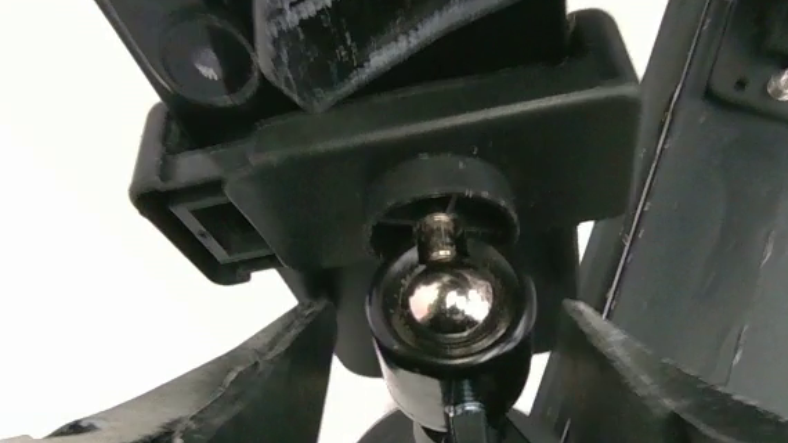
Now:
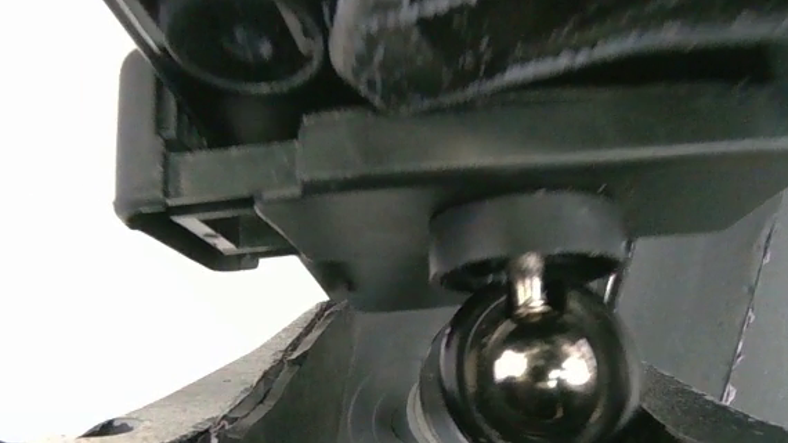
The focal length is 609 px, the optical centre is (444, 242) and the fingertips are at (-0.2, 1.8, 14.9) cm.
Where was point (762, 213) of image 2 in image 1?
[734, 307]
